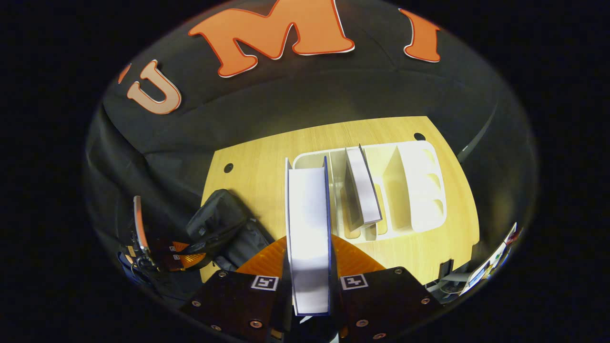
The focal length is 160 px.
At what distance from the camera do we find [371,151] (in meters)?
0.33

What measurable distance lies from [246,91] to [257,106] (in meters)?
0.09

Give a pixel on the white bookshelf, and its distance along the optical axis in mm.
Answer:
(419, 186), 268 mm

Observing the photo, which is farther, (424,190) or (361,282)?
(424,190)

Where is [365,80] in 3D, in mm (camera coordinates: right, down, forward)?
(173, -317, 342)

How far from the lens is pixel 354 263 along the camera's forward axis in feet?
0.28

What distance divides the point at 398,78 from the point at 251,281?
56.0cm

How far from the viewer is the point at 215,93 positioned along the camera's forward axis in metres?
0.34

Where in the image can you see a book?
(309, 224)

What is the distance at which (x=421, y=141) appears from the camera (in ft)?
0.91

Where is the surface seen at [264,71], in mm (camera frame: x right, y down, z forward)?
(-109, -310, 300)

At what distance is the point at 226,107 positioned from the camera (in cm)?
42.6

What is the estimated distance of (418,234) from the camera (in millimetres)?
332

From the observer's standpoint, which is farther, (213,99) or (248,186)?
(248,186)

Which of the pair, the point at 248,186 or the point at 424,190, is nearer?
the point at 424,190

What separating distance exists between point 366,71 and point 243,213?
589 mm

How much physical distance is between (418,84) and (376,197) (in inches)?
18.33

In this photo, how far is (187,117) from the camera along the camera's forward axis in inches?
16.46

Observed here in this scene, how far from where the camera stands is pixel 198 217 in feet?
1.42
